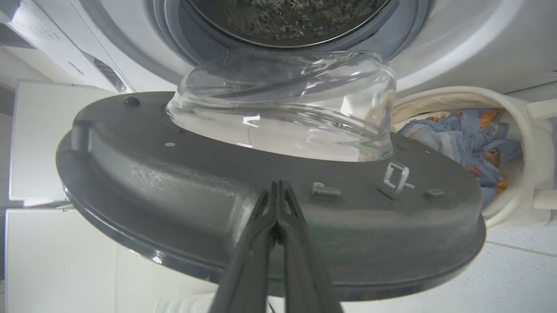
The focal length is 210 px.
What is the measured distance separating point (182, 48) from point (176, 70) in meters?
0.074

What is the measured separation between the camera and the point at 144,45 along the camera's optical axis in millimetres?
310

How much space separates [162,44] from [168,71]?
7.9cm

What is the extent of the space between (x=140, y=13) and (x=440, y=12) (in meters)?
0.330

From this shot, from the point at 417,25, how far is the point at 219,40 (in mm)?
302

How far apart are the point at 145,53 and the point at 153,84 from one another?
0.327 feet

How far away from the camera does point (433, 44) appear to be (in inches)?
9.63

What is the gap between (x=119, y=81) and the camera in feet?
1.313

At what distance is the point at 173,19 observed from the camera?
0.267 metres

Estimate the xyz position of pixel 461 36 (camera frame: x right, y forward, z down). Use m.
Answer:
(0.199, 0.222, -0.129)

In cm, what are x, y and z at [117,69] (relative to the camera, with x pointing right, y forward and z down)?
(-27.2, 36.0, -14.8)

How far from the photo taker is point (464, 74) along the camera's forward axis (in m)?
0.280

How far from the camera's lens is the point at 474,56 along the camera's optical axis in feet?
0.799

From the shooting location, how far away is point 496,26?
191 mm

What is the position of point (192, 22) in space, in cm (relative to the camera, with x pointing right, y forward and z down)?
(-11.8, 29.7, -18.7)

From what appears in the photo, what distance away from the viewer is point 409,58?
0.913ft

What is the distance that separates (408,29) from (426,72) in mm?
101

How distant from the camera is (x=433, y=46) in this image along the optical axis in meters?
0.247
